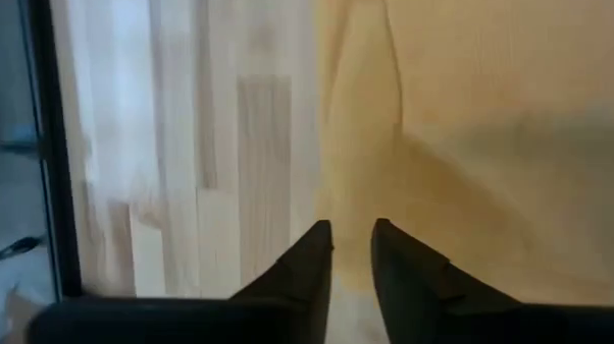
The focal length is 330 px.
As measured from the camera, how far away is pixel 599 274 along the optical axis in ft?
0.499

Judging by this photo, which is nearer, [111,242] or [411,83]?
[411,83]

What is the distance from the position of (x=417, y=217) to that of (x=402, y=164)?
0.032m

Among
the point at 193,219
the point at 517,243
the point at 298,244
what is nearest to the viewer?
the point at 298,244

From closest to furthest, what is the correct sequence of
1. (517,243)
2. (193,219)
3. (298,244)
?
(298,244) → (517,243) → (193,219)

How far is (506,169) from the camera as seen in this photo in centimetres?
16.7

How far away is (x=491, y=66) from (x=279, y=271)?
15.9cm

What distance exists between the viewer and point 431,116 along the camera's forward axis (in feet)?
0.598

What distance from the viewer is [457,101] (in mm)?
176

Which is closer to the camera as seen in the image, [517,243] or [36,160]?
[517,243]

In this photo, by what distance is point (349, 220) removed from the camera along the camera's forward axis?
20.9 cm

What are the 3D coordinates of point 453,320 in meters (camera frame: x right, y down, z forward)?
(0.023, 0.023, 0.051)

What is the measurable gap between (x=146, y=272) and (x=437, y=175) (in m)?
0.274

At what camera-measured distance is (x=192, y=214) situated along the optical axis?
0.897ft

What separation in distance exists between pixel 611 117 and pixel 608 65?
2.3 centimetres

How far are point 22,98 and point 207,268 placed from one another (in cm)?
27.5

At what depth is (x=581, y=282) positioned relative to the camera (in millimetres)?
155

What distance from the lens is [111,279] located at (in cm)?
33.9

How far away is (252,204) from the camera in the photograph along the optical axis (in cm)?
24.3

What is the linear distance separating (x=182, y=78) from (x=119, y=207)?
0.146 m

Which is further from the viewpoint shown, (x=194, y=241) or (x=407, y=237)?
(x=194, y=241)

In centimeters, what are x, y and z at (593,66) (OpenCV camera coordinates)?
(13.1, -4.8, 14.9)

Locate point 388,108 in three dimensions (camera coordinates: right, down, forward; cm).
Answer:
(4.7, -3.7, 19.3)
